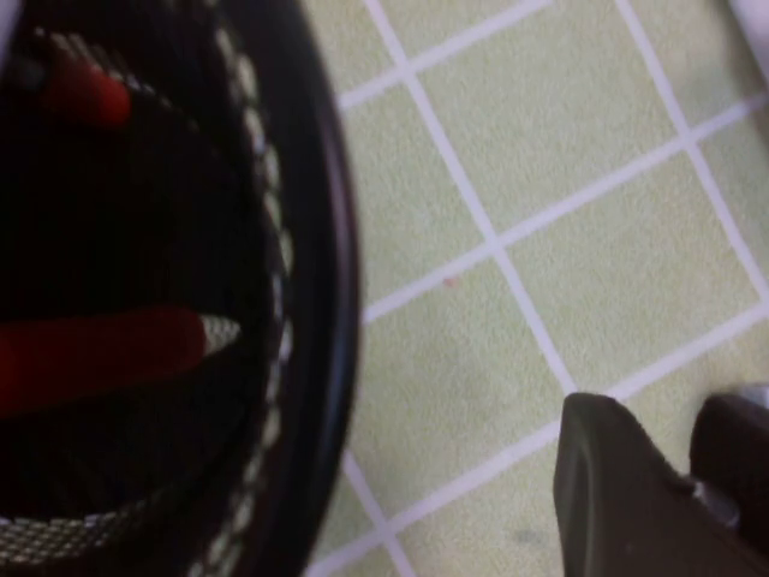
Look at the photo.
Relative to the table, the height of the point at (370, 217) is zero centimetres.
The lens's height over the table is fifteen centimetres.
